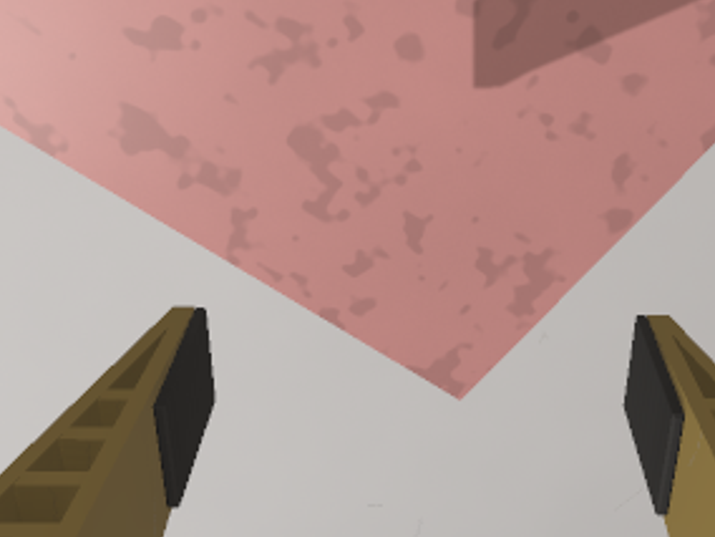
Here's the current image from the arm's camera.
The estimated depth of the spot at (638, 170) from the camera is 22.6 centimeters.
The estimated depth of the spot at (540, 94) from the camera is 21.8 centimeters.
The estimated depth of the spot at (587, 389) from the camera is 26.1 centimeters.
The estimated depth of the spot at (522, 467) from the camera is 27.7 centimeters.
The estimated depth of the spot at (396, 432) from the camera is 27.1 centimeters.
